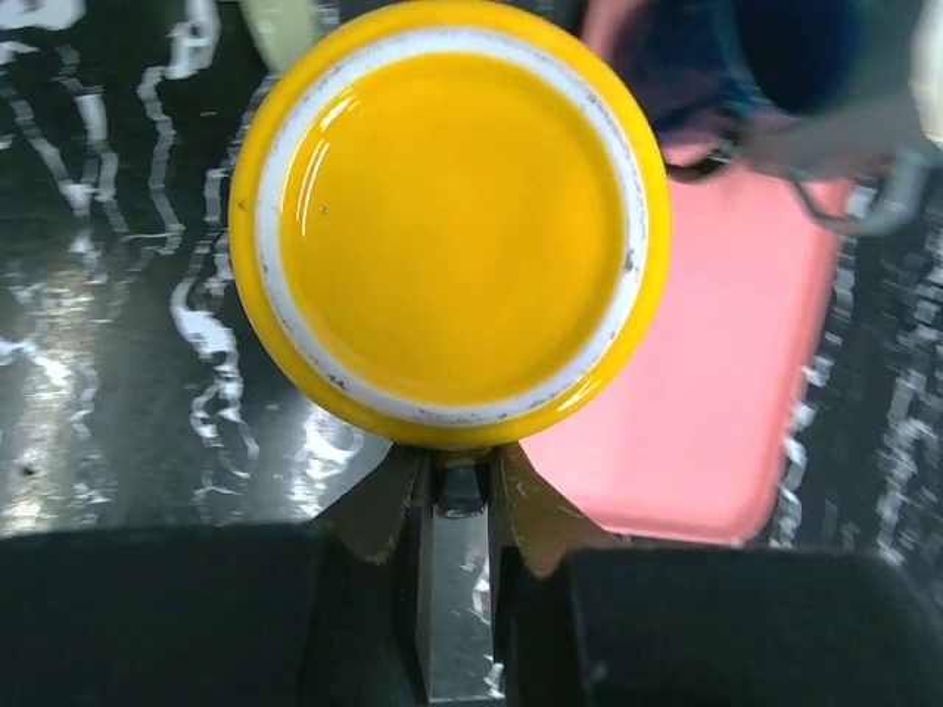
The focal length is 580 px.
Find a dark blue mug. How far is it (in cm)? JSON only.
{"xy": [715, 69], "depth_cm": 24.6}
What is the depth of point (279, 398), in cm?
26.2
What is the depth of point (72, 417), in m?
0.229
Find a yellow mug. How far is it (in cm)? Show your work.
Position in the image: (450, 227)
Endpoints: (230, 223), (668, 223)
Size in pixels = 668 - 230 = 438 px
Actual size ~ 7.6 cm
Distance = focal length * actual size / size in pixels = 580 * 7.6 / 438 = 10.1 cm
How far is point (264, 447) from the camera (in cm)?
26.1
